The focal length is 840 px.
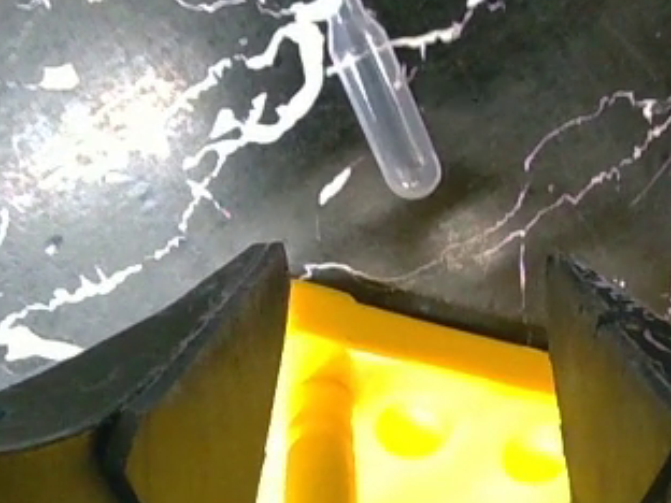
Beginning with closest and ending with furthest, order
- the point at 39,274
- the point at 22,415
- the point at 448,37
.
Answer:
the point at 22,415 → the point at 448,37 → the point at 39,274

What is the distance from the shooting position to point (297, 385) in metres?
0.188

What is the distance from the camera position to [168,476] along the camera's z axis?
0.089m

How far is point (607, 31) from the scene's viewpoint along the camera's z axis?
166 millimetres

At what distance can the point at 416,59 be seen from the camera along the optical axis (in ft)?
0.552

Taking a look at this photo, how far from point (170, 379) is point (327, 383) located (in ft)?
0.321

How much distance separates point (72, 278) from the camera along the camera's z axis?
19.2cm

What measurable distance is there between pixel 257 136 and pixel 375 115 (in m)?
0.026

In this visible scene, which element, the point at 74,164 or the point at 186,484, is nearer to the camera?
the point at 186,484

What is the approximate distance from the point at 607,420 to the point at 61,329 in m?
0.134

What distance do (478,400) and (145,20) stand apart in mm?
109

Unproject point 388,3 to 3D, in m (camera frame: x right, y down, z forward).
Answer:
(0.010, -0.049, 0.162)

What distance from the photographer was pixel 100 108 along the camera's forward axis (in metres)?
0.172

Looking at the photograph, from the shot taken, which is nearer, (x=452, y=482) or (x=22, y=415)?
(x=22, y=415)

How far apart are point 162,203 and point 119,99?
2.4 centimetres

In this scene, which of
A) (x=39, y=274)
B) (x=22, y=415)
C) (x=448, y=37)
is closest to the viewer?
(x=22, y=415)

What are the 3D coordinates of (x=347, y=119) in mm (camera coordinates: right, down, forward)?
(3, -28, 175)

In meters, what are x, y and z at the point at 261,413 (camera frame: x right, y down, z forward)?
(-0.011, 0.025, 0.136)

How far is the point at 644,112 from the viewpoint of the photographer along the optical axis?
17.5 centimetres

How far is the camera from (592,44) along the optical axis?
167 millimetres

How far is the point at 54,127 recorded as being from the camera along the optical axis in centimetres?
17.4

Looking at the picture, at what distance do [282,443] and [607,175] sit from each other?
0.305 ft

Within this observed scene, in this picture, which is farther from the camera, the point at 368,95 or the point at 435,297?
the point at 435,297
